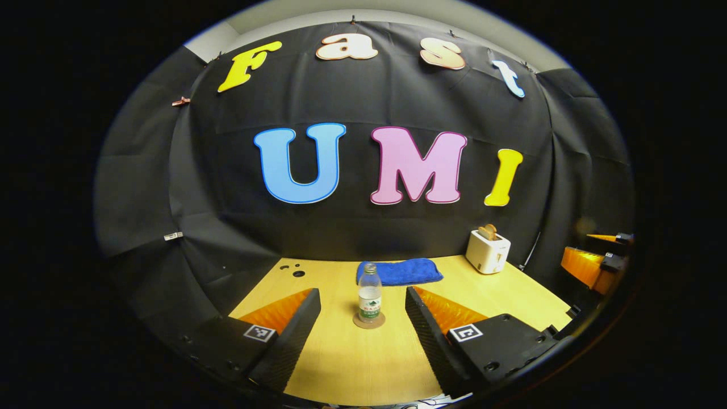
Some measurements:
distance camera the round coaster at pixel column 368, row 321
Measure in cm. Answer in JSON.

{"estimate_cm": 44.2}

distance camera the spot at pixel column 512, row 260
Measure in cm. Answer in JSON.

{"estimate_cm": 75.8}

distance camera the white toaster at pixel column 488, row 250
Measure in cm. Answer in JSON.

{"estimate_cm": 61.3}

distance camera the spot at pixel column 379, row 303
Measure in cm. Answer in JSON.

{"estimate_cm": 43.5}

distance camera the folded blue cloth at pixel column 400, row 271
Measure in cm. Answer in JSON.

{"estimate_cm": 75.0}

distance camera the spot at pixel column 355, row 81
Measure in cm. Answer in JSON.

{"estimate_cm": 53.9}

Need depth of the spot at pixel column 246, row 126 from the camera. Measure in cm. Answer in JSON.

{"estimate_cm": 59.1}

